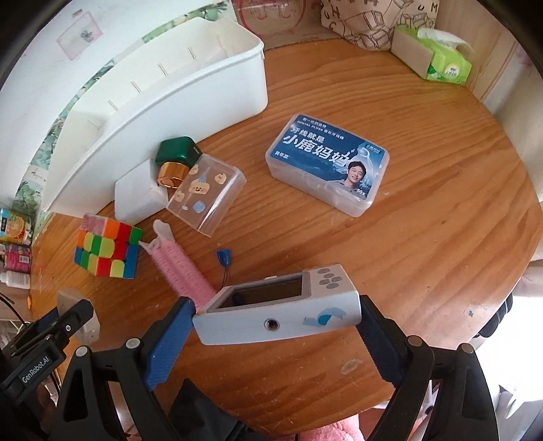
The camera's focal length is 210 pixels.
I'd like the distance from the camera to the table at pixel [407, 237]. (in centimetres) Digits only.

15.9

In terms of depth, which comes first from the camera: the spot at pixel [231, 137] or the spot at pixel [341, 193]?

spot at pixel [341, 193]

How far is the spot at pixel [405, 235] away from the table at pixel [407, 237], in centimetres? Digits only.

0.3

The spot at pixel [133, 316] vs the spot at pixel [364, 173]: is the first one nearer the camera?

Nope.

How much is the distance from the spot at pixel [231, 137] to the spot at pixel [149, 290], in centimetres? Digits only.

18.1

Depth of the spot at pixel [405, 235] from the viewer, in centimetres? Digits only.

16.0

